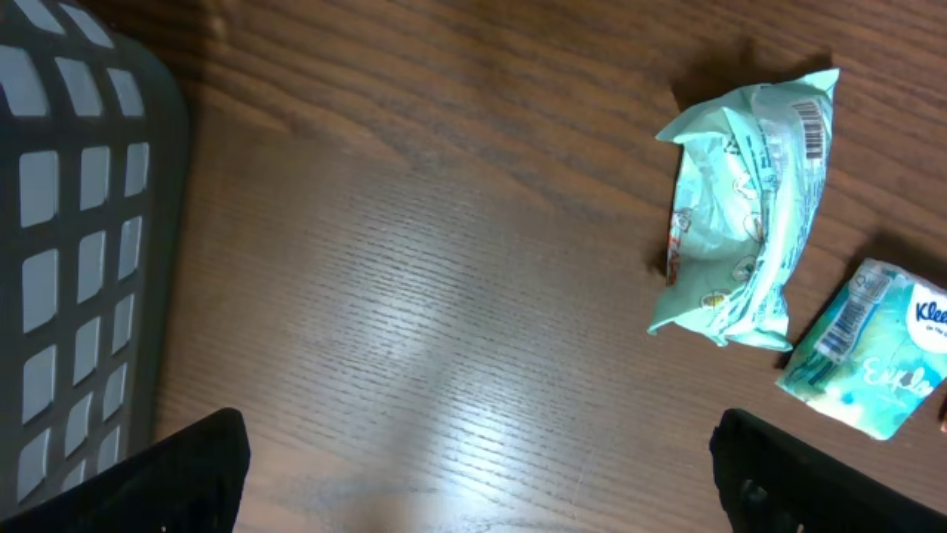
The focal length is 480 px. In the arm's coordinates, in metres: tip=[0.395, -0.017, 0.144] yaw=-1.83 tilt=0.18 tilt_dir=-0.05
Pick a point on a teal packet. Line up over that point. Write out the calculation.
Teal packet: at (755, 135)
Going straight down, the gripper lands at: (487, 251)
Offset right in the image ≈ 0.102 m
Offset up in the image ≈ 0.059 m
Image right, in the arm's axes = (cos(yaw), sin(yaw)) = (cos(-1.83), sin(-1.83)) = (-0.256, -0.967)
Image up, in the arm's axes = (-sin(yaw), cos(yaw)) = (0.967, -0.256)
Move = offset right × image right + offset up × image up = 0.102 × (-0.256, -0.967) + 0.059 × (0.967, -0.256) = (0.031, -0.114) m
New position = tip + move = (0.395, -0.017) + (0.031, -0.114) = (0.426, -0.131) m
Length of the move = √(0.031² + (-0.114)²) = 0.118 m
Lined up before the move (within 0.02 m)? 0.118 ≥ 0.02, so no
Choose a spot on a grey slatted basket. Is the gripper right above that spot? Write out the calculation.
Grey slatted basket: at (93, 116)
Going straight down, the gripper lands at: (487, 251)
Offset right in the image ≈ -0.131 m
Offset up in the image ≈ 0.062 m
Image right, in the arm's axes = (cos(yaw), sin(yaw)) = (cos(-1.83), sin(-1.83)) = (-0.256, -0.967)
Image up, in the arm's axes = (-sin(yaw), cos(yaw)) = (0.967, -0.256)
Move = offset right × image right + offset up × image up = -0.131 × (-0.256, -0.967) + 0.062 × (0.967, -0.256) = (0.093, 0.111) m
New position = tip + move = (0.395, -0.017) + (0.093, 0.111) = (0.488, 0.094) m
Length of the move = √(0.093² + 0.111²) = 0.145 m
Lined up (within 0.02 m)? 0.145 ≥ 0.02, so no
